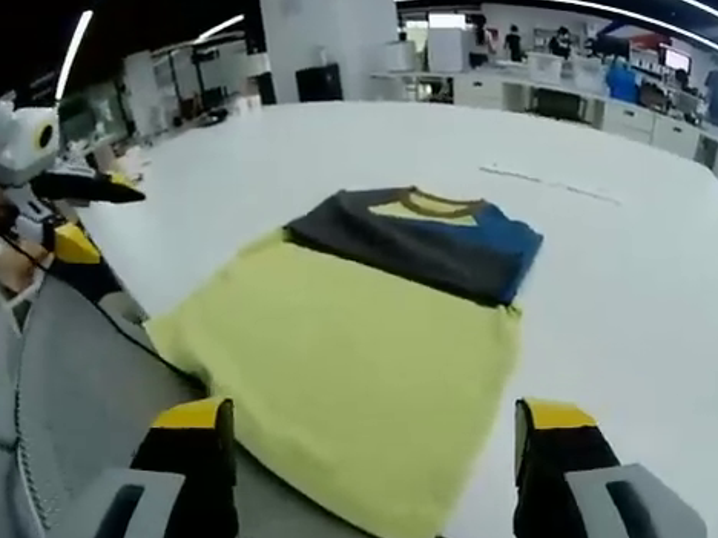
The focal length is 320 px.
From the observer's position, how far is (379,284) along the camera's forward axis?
35.7 centimetres

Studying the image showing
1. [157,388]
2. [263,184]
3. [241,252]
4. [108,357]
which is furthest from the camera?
[263,184]

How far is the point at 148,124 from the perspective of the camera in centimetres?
433.6

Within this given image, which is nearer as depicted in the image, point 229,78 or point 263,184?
point 263,184

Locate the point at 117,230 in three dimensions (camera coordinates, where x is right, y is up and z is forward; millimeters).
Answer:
(-569, 86, 606)

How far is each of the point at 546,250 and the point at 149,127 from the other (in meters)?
6.069

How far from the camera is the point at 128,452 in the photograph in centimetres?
20.8

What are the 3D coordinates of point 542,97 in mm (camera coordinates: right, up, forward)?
(1765, 1671, 2466)

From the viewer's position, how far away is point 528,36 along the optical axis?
4.236 m

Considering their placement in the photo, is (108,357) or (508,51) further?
(508,51)

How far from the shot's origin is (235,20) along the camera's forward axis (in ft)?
13.672

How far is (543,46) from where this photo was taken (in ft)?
13.515

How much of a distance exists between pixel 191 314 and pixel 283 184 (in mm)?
360

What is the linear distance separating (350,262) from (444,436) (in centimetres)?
23.6

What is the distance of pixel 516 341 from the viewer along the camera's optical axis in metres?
0.266

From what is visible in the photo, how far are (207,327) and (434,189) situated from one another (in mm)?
412

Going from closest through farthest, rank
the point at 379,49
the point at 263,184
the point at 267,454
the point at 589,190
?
the point at 267,454, the point at 589,190, the point at 263,184, the point at 379,49

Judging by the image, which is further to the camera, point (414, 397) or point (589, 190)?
point (589, 190)

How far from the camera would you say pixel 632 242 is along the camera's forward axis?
35.2 centimetres

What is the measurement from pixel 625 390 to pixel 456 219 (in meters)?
0.315

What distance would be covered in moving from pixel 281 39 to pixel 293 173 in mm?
2971

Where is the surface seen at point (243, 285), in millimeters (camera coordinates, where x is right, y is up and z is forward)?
(-143, -21, 383)

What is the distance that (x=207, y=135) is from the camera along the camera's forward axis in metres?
1.253
